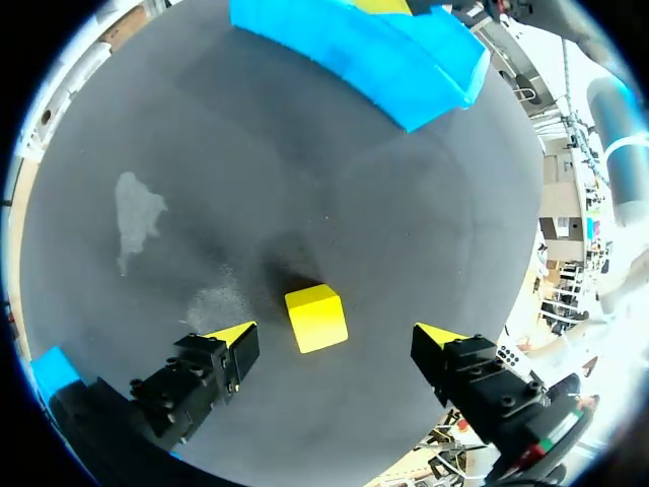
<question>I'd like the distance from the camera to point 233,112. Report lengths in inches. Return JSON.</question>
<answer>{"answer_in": 4.7}</answer>
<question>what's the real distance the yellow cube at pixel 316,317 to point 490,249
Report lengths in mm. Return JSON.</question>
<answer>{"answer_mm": 216}</answer>
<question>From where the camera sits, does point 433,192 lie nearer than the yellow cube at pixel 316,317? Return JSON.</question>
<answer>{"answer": false}</answer>
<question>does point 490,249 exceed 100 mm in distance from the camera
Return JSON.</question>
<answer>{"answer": true}</answer>
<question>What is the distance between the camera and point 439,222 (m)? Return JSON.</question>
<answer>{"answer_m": 0.175}</answer>
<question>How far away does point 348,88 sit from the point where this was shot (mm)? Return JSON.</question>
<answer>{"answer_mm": 144}</answer>
